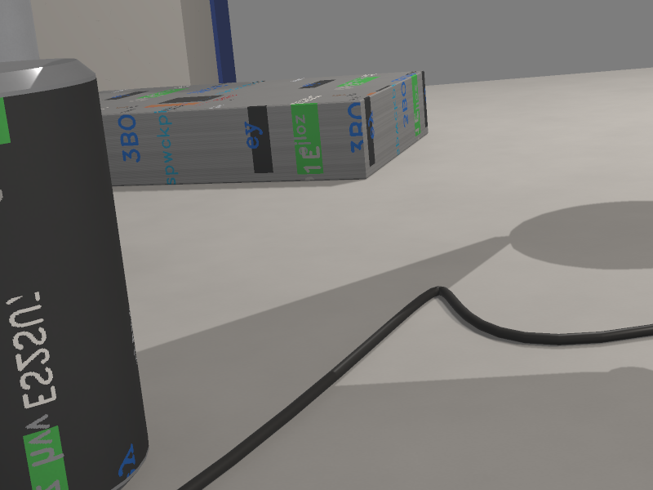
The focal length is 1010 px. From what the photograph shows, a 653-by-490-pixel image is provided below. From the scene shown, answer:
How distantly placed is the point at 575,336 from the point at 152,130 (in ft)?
1.396

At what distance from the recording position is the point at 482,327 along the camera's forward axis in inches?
13.91

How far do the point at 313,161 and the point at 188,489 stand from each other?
0.425m

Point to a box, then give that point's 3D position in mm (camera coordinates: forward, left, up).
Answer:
(263, 129), at (667, 42, 76)

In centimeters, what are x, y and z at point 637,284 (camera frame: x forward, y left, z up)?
(39.2, -12.1, -1.5)

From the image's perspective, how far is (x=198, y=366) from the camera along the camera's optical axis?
13.69 inches

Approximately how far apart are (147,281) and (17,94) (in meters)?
0.243

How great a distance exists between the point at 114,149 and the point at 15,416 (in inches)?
19.28

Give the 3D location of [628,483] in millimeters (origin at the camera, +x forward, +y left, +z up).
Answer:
(243, -73, -58)

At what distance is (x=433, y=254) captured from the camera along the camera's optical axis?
1.515ft

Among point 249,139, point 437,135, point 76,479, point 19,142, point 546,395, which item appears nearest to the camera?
point 19,142

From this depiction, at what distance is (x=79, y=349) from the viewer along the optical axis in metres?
0.242

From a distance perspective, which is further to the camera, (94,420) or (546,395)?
(546,395)

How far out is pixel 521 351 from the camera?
334 millimetres

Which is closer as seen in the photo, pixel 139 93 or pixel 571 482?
pixel 571 482

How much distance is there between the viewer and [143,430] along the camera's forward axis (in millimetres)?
271

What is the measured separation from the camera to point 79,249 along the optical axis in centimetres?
24.0

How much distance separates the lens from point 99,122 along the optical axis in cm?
25.1
